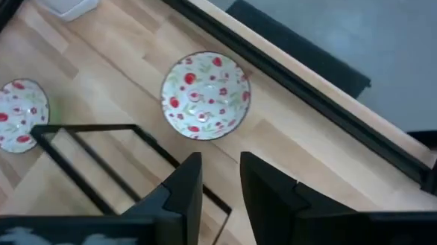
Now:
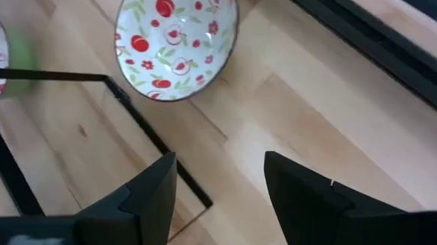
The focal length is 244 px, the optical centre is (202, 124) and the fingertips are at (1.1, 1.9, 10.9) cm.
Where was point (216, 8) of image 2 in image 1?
[226, 80]
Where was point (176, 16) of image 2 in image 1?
[196, 84]
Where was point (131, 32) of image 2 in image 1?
[169, 95]
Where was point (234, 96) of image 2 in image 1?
[237, 133]
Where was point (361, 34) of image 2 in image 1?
[312, 98]
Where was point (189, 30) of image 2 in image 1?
[205, 92]
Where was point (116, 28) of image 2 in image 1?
[160, 93]
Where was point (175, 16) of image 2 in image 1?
[196, 83]
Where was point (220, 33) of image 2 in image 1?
[228, 95]
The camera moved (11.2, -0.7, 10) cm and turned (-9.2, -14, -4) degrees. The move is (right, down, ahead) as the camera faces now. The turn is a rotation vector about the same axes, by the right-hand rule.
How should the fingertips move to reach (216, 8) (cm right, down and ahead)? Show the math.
In image 1: (226, 80)
Lens distortion: small
Without the rotation = (226, 80) rotated by (9.2, 14, 4) degrees = (297, 38)
Shift in x = 297 - 216 = 81 px
Pixels from centre = 297 - 202 = 95 px
Depth = (focal length × move right - pixels from centre × move ahead) / shift = (244 × 11.2 - 95 × 10) / 81 = (2732.8 - 950) / 81 = 1782.8 / 81 = 22.0 cm
Right of the camera = (x - centre x) × depth / focal length = (216 - 202) × 22.0 / 244 = 1.3 cm
Down from the camera = (y - centre y) × depth / focal length = (8 - 124) × 22.0 / 244 = -10.5 cm
Offset = (right, down, depth) - fingertips = (1.3, -10.5, 22.0) - (1.1, 1.9, 10.9) = (0.2, -12.4, 11.1) cm
Is that point where the fingertips would close? no
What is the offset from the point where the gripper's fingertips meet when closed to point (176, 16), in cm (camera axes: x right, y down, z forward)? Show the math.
In image 1: (196, 84)
Lens distortion: small
Without the rotation = (196, 84) rotated by (9.2, 14, 4) degrees = (262, 42)
Shift in x = 262 - 176 = 86 px
Pixels from centre = 262 - 202 = 60 px
Depth = (focal length × move right - pixels from centre × move ahead) / shift = (244 × 11.2 - 60 × 10) / 86 = (2732.8 - 600) / 86 = 2132.8 / 86 = 24.8 cm
Right of the camera = (x - centre x) × depth / focal length = (176 - 202) × 24.8 / 244 = -2.6 cm
Down from the camera = (y - centre y) × depth / focal length = (16 - 124) × 24.8 / 244 = -11.0 cm
Offset = (right, down, depth) - fingertips = (-2.6, -11.0, 24.8) - (1.1, 1.9, 10.9) = (-3.7, -12.9, 13.9) cm
Is that point where the fingertips would close? no
